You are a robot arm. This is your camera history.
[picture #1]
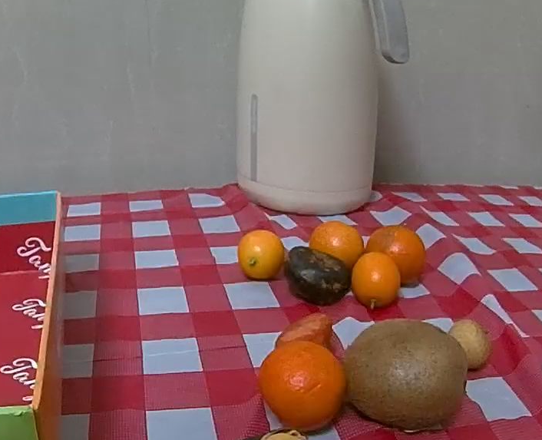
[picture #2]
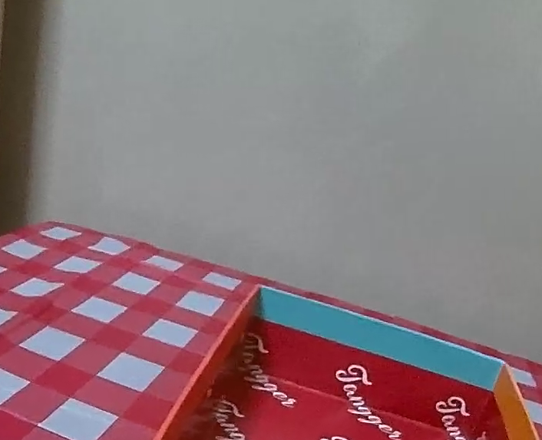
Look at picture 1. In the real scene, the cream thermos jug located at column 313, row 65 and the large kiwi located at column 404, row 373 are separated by 30 centimeters, point to point.
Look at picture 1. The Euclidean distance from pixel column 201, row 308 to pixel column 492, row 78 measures 51 centimeters.
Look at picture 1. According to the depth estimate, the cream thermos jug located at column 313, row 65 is 46 centimeters from the camera.
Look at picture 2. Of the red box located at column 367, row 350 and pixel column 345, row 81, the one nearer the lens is the red box located at column 367, row 350.
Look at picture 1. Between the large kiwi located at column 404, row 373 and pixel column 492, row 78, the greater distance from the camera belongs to pixel column 492, row 78.
